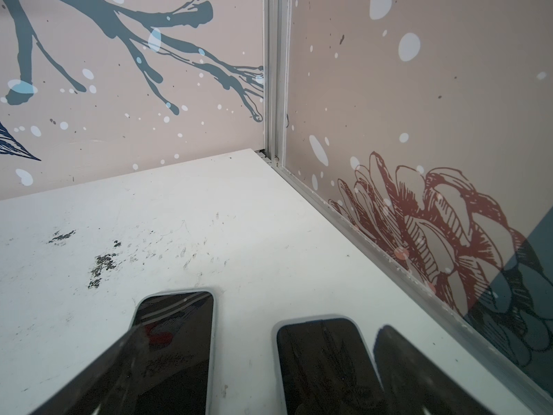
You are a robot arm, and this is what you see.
Guess how far the spot at <255, 92> is from the lens.
Options: 22.9 cm | 69.1 cm | 47.8 cm | 33.1 cm
=> 47.8 cm
I want to know how far the spot at <174, 204> is from the camera.
Options: 34.9 cm | 15.8 cm | 23.5 cm | 51.8 cm
=> 34.9 cm
Tell me the distance from the camera to the spot at <208, 259>.
Options: 55.5 cm | 27.1 cm
=> 27.1 cm
I want to know how far the spot at <124, 379> is from the camera.
Options: 0.8 cm | 3.6 cm | 7.7 cm | 1.7 cm
=> 7.7 cm
Find the depth of the spot at <206, 86>.
Options: 21.7 cm | 85.5 cm | 169.7 cm | 43.0 cm
=> 43.0 cm
Say the depth of the spot at <517, 326>.
Options: 23.2 cm | 35.3 cm
=> 23.2 cm
Please report the distance between the lens and the spot at <358, 311>.
Options: 22.9 cm | 36.1 cm
=> 22.9 cm
How far is the spot at <206, 86> from the spot at <124, 379>?
Options: 397.6 cm | 192.6 cm | 93.3 cm | 45.2 cm
=> 45.2 cm
